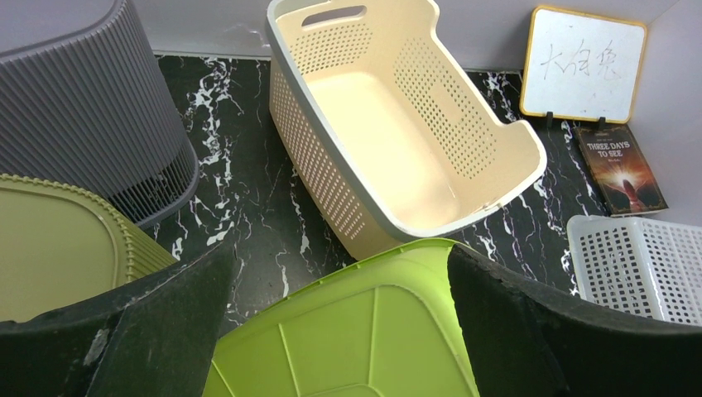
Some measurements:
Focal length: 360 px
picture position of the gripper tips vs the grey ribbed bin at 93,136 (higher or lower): Lower
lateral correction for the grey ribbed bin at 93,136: Left
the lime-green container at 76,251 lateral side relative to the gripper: Left
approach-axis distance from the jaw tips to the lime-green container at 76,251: 2.4 cm
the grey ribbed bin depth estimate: 31.8 cm
